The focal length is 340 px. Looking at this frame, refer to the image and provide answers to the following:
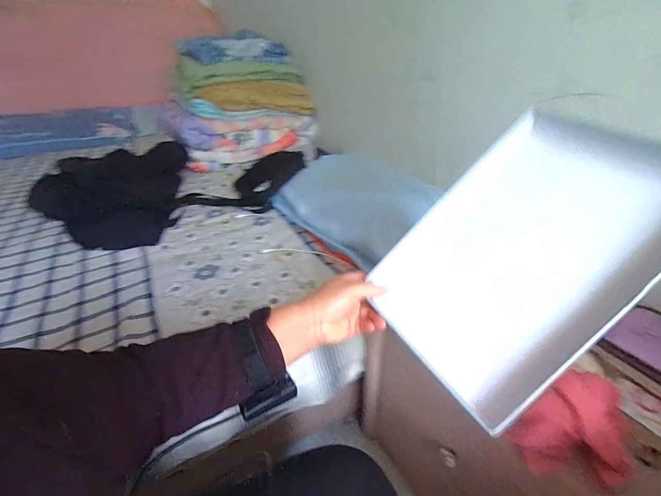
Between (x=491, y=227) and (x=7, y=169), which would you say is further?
(x=7, y=169)

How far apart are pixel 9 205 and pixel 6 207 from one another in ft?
0.042

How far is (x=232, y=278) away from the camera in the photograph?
73.4cm

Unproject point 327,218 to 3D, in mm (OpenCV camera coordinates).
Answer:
(-8, -74, 853)

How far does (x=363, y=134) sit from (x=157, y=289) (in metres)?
0.983

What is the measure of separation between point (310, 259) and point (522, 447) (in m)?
0.521

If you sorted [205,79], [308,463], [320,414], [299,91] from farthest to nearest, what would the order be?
[299,91] > [205,79] > [320,414] > [308,463]

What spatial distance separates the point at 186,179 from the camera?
118.6 centimetres

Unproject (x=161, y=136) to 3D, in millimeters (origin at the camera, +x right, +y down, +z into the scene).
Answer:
(-729, -480, 1452)

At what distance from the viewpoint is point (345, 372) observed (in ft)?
2.200

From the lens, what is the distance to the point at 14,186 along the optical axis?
48.26 inches

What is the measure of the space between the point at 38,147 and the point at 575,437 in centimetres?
213.9

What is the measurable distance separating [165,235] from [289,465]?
0.698 meters

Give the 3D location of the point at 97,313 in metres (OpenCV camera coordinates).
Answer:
(-0.472, 0.133, 0.682)

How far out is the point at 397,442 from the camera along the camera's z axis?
71.3 centimetres

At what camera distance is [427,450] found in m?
0.667

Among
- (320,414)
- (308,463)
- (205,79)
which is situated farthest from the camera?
(205,79)

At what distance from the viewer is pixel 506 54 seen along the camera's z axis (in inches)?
29.49

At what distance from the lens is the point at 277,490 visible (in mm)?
364

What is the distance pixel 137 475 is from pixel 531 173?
0.537 meters

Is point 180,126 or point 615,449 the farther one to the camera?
point 180,126

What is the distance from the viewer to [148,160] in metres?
1.301
